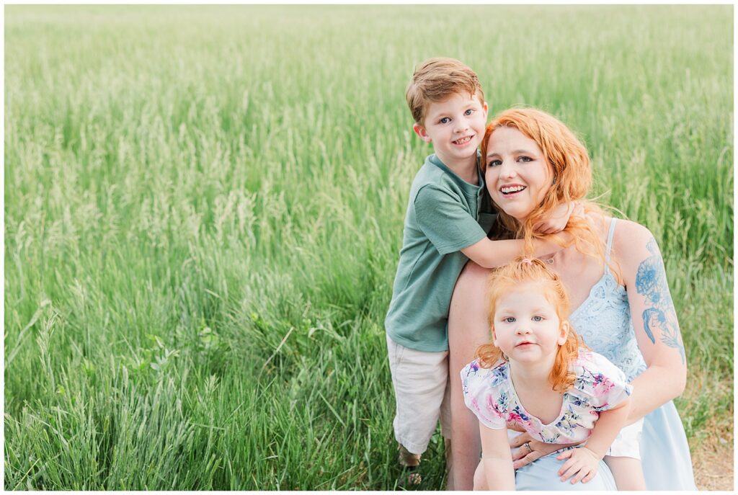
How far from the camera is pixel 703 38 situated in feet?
26.9

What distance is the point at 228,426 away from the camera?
8.01 feet

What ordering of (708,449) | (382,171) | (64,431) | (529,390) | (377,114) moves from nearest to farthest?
(529,390) → (64,431) → (708,449) → (382,171) → (377,114)

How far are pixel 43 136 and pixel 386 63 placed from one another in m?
3.07

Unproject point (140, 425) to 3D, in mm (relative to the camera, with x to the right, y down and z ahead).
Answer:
(-747, 581, 2408)

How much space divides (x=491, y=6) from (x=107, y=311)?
1165cm

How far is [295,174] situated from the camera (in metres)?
4.36

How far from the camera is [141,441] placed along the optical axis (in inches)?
92.6

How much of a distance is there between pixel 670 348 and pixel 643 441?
313mm

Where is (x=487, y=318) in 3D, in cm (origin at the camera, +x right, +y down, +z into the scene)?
(35, 21, 218)

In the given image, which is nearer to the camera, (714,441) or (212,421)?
(212,421)

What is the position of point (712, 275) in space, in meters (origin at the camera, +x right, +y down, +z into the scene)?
(1.72, 0.14, 3.70)

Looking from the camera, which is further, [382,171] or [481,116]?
[382,171]

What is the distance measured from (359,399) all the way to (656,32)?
7476 millimetres

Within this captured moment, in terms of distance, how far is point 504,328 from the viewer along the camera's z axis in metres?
1.84

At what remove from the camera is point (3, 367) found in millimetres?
2760

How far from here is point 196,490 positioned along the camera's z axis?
2359 mm

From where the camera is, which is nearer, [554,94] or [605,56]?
[554,94]

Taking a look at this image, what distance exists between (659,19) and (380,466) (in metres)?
9.38

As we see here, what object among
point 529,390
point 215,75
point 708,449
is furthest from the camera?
point 215,75

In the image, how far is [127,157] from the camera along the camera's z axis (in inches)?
190

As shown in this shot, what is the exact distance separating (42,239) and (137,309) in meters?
1.03

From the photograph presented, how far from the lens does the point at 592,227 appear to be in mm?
2158
